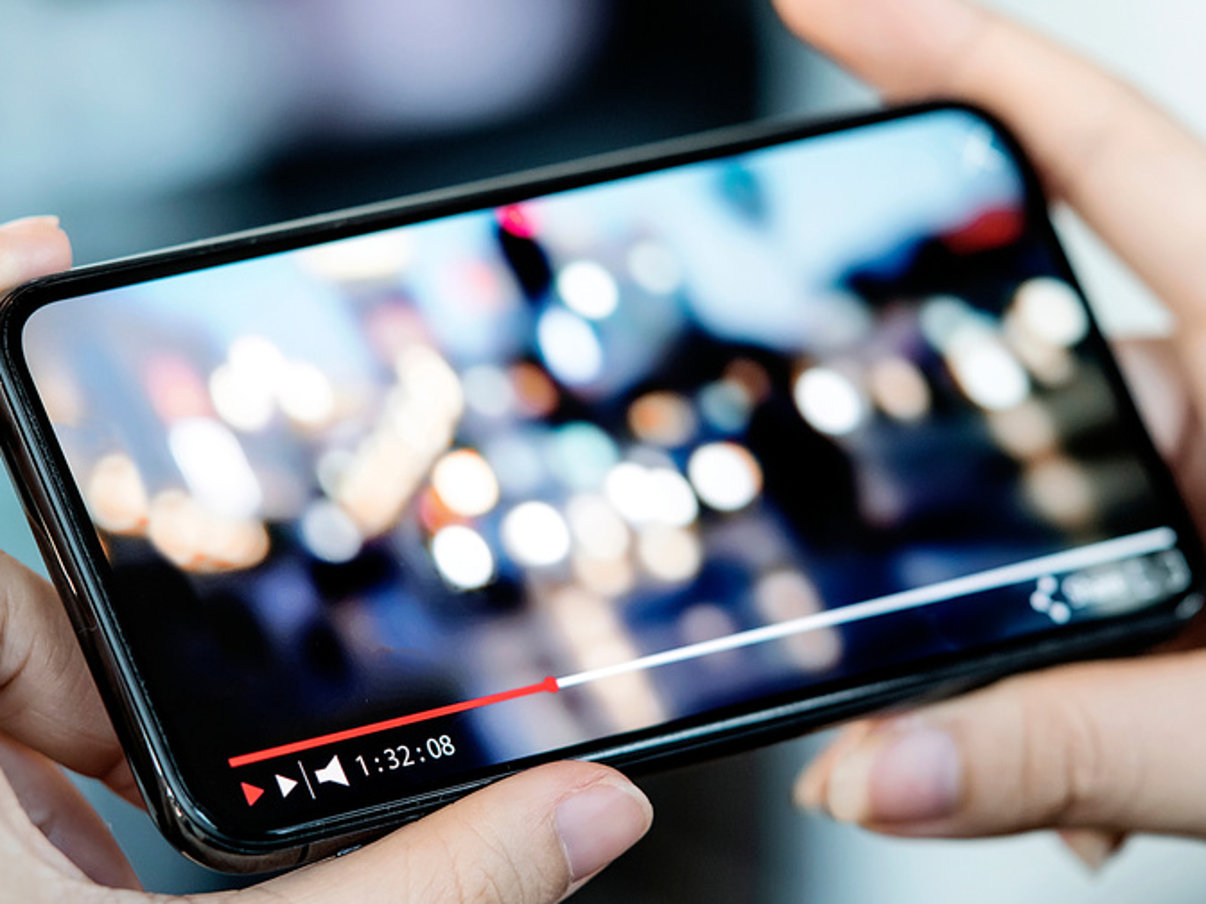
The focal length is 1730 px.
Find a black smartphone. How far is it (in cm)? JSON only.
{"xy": [576, 474], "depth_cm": 22.6}
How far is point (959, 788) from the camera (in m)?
0.227
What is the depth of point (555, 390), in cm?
22.8
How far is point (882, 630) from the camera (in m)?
0.228
